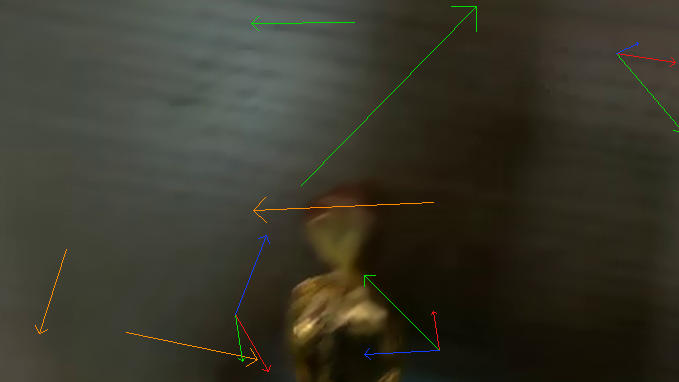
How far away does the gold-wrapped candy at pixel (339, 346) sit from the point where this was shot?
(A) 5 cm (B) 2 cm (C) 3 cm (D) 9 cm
(D)
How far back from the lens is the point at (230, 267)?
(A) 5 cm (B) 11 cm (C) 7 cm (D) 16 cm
(B)
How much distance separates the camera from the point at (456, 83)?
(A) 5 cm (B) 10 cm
(B)
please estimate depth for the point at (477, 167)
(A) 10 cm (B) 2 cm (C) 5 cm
(A)
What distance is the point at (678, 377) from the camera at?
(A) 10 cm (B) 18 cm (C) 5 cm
(A)
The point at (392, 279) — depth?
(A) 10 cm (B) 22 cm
(A)
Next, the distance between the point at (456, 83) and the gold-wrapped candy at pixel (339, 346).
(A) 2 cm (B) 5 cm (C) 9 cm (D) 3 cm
(B)
